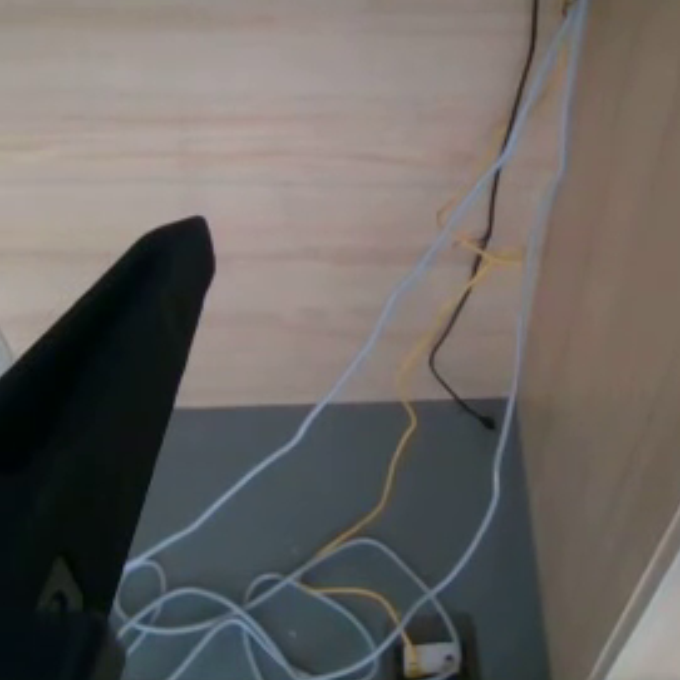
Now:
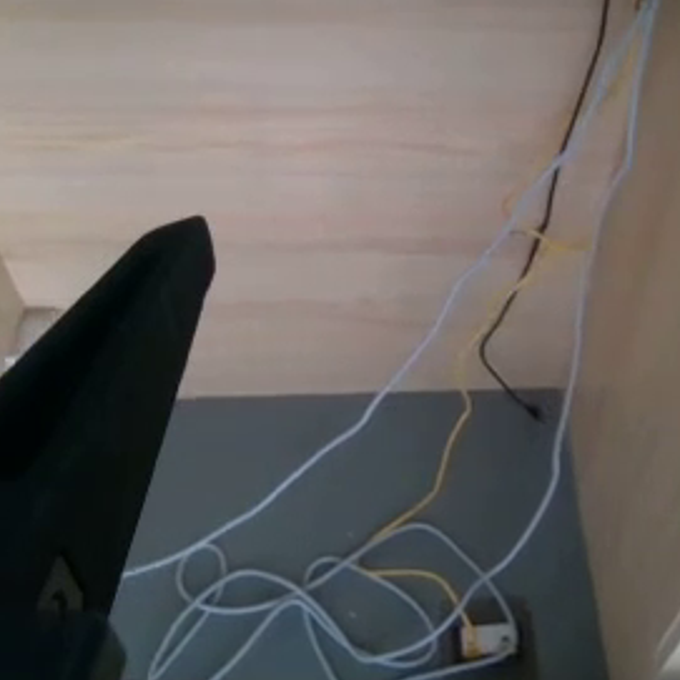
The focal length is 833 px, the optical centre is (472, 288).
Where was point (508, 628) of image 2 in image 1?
[451, 647]
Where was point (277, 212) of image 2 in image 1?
[210, 222]
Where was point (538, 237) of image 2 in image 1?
[475, 248]
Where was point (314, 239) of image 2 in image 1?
[251, 249]
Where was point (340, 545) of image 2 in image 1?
[283, 561]
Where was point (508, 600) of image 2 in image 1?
[452, 618]
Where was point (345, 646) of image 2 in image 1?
[283, 666]
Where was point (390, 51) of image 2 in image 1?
[314, 58]
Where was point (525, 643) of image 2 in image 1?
[469, 662]
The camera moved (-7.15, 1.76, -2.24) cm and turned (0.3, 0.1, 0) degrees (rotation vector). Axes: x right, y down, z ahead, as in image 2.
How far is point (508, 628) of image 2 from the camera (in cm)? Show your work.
In image 1: (451, 647)
Lens distortion: small
With the camera's turn undone = (451, 647) rotated by (-0.3, -0.1, 0) degrees = (449, 652)
Disparity in x = 449 − 508 = -59 px
Pixels from centre = 449 − 472 = -23 px
Depth = (focal length × move right − pixels from centre × move ahead) ÷ disparity = (833 × (-7.15) − (-23) × (-2.24)) ÷ (-59) = (-5955.95 − 51.52) ÷ (-59) = -6007.47 ÷ (-59) = 101.8 cm
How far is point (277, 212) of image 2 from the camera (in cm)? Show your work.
In image 1: (210, 222)
Lens distortion: small
With the camera's turn undone = (210, 222) rotated by (-0.3, -0.1, 0) degrees = (209, 226)
Disparity in x = 209 − 277 = -68 px
Pixels from centre = 209 − 472 = -263 px
Depth = (focal length × move right − pixels from centre × move ahead) ÷ disparity = (833 × (-7.15) − (-263) × (-2.24)) ÷ (-68) = (-5955.95 − 589.12) ÷ (-68) = -6545.07 ÷ (-68) = 96.3 cm
